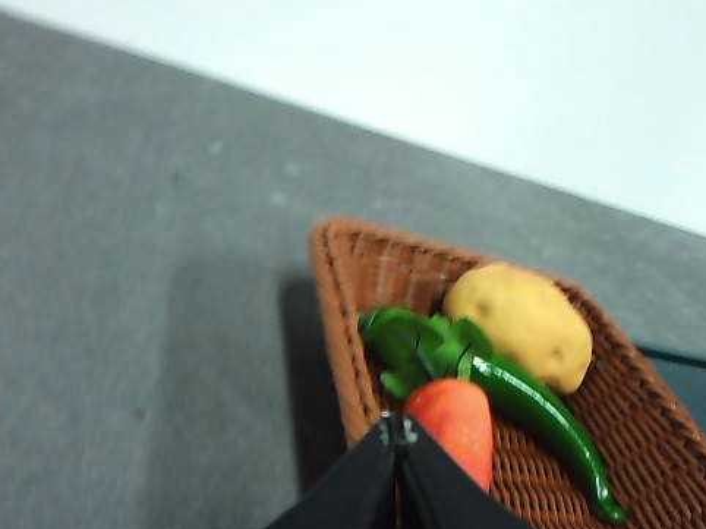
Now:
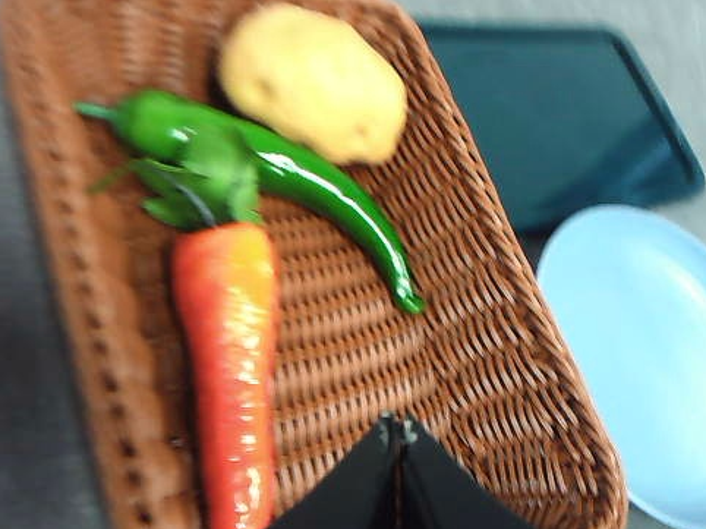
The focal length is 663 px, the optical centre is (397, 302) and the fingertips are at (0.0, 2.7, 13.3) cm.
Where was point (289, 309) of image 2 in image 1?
[494, 487]
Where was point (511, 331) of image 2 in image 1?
out of view
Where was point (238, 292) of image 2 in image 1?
[459, 424]
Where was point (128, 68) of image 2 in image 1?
[376, 297]
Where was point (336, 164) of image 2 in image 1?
[536, 378]
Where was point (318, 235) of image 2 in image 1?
[521, 444]
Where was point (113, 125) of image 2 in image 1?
[364, 322]
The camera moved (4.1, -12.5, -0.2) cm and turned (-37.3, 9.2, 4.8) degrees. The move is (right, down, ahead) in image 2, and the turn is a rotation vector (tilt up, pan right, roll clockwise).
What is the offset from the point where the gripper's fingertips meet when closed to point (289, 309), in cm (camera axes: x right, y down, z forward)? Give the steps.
Same point in image 1: (494, 487)
Lens distortion: small
With the camera's turn undone = (494, 487) rotated by (37.3, -9.2, -4.8) degrees = (381, 33)
Disparity in y = 33 − 309 = -276 px
Pixels from centre = 33 − 302 = -269 px
Depth = (focal length × move down − pixels from centre × move ahead) ÷ disparity = (663 × (-12.5) − (-269) × (-0.2)) ÷ (-276) = (-8287.5 − 53.8) ÷ (-276) = -8341.3 ÷ (-276) = 30.2 cm
Right of the camera = (x − centre x) × depth ÷ focal length = (289 − 397) × 30.2 ÷ 663 = -4.9 cm
Down from the camera = (y − centre y) × depth ÷ focal length = (309 − 302) × 30.2 ÷ 663 = 0.3 cm
Offset = (right, down, depth) − fingertips = (-4.9, 0.3, 30.2) − (0.0, 2.7, 13.3) = (-4.9, -2.4, 16.9) cm
Between the fingers? no
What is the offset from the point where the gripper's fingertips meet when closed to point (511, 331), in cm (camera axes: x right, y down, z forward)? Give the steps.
Same point in image 1: out of view, so can't triangulate
Depth ≈ 31.0 cm
Right of the camera = (x − centre x) × depth ÷ focal length = (511 − 397) × 31.0 ÷ 663 = 5.3 cm
Down from the camera = (y − centre y) × depth ÷ focal length = (331 − 302) × 31.0 ÷ 663 = 1.4 cm
Offset = (right, down, depth) − fingertips = (5.3, 1.4, 31.0) − (0.0, 2.7, 13.3) = (5.3, -1.3, 17.7) cm
Between the fingers? no
